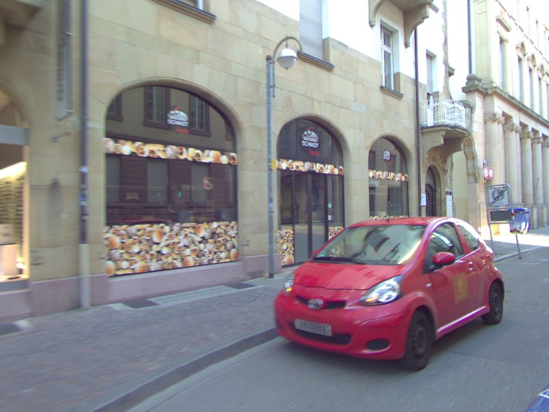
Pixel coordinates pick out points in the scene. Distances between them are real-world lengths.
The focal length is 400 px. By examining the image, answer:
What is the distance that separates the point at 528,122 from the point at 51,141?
29.2 m

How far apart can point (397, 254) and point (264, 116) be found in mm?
4374

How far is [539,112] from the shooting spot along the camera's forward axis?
2733 centimetres

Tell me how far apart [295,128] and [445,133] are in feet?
23.1

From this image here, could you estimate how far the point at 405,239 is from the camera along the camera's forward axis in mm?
6812

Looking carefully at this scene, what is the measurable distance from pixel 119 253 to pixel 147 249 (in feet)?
1.77

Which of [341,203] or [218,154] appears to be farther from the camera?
[341,203]

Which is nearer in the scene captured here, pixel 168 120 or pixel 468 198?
pixel 168 120

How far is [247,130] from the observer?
330 inches

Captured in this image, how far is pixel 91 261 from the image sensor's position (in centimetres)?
585

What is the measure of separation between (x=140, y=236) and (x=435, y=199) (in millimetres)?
12986

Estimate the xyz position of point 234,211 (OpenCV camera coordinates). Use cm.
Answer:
(-87, 12, 852)

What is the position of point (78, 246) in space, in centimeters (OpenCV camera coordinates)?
(-293, 58, 570)

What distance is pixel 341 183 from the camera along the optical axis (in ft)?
38.1

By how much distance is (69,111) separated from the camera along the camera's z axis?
526cm

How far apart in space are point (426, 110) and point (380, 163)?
242 centimetres

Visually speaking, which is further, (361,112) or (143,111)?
(361,112)

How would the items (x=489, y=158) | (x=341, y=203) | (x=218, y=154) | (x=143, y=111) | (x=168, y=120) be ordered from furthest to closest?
(x=489, y=158) > (x=341, y=203) > (x=143, y=111) > (x=218, y=154) > (x=168, y=120)

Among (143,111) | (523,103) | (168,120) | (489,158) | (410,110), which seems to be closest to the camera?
(168,120)

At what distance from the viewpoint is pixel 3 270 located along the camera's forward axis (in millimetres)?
5631

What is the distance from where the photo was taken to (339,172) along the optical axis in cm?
1132

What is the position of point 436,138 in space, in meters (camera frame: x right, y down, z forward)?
(5.63, -2.31, 14.71)

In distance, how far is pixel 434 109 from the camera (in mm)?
16337
